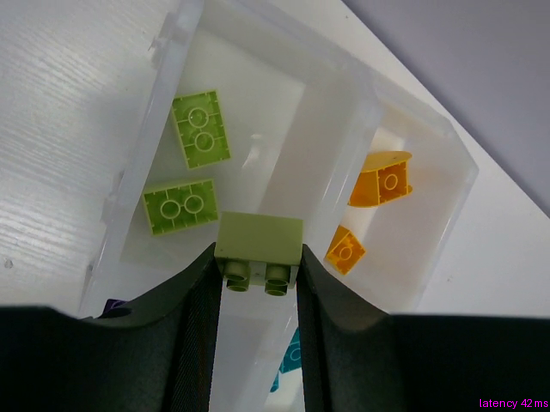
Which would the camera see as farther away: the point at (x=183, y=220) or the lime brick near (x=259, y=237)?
the point at (x=183, y=220)
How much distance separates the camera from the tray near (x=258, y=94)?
about 24.8 centimetres
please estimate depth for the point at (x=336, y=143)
about 21.1 centimetres
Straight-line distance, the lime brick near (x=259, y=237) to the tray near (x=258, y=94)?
about 15.1 centimetres
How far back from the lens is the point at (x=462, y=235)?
about 39.1 centimetres
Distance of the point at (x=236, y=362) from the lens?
about 22.0 centimetres
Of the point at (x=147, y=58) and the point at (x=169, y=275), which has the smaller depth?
the point at (x=147, y=58)
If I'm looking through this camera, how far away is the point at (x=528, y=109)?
about 27.7 centimetres
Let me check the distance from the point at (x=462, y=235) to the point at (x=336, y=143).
about 26.6 centimetres
